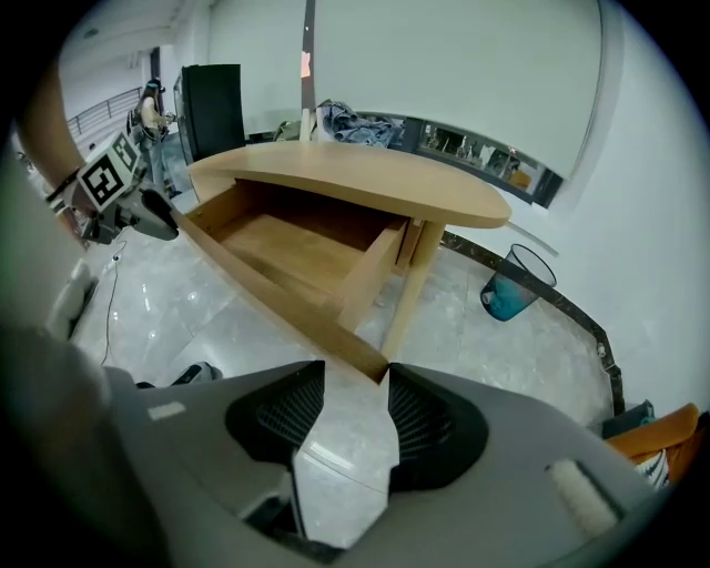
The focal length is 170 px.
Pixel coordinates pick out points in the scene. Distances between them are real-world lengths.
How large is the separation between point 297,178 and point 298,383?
0.19 metres

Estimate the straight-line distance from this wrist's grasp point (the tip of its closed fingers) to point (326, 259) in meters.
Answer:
0.11

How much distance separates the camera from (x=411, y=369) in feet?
0.27

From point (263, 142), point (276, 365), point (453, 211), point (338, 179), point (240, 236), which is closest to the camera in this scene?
point (453, 211)

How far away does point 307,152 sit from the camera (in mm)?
302

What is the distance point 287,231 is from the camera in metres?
0.21

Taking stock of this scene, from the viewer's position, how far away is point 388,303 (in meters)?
0.60

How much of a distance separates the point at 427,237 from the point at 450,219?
3.14 inches

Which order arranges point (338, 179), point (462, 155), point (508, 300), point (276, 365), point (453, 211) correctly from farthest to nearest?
point (462, 155), point (508, 300), point (276, 365), point (338, 179), point (453, 211)

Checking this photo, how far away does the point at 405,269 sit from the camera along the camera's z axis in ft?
0.79

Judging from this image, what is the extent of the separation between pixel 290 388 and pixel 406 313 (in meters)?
0.30

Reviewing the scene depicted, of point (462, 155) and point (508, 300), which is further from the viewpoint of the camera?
point (462, 155)

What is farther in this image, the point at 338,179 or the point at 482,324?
the point at 482,324

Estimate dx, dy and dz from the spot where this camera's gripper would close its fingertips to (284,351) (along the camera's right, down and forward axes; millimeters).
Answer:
(-213, 155, 341)

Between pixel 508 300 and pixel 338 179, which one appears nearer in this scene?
pixel 338 179

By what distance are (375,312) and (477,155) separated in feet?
3.64

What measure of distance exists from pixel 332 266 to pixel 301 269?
0.03 m

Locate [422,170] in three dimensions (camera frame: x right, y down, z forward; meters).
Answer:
(0.114, -0.200, 0.257)

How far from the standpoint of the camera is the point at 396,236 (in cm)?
17.0

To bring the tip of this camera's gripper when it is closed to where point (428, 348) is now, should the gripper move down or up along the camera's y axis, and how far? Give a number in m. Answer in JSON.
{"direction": "down", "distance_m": 0.166}

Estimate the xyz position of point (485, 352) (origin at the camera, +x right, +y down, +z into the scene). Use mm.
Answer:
(456, 257, 487)

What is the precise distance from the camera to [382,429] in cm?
33.1

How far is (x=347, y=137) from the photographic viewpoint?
73.7 centimetres

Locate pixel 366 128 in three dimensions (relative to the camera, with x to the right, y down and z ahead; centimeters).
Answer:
(4.4, -85.8, 73.5)

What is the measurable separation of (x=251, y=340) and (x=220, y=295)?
0.852 ft

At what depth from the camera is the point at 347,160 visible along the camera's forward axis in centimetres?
24.5

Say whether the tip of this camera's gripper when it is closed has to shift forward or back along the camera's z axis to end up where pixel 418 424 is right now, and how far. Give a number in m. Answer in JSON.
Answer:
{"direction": "back", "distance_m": 0.044}
